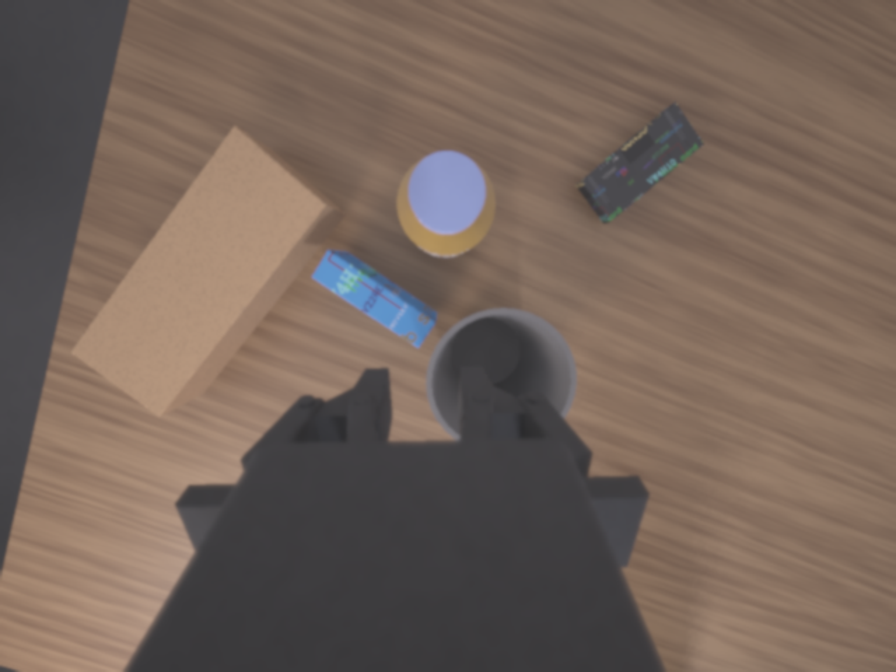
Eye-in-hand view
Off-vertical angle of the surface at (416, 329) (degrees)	90
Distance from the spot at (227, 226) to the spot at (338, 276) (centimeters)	7
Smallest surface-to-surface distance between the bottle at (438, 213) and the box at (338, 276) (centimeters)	3
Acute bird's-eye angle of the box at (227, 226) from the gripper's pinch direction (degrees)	48
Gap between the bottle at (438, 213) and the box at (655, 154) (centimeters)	6
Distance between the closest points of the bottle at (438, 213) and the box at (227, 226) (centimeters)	4
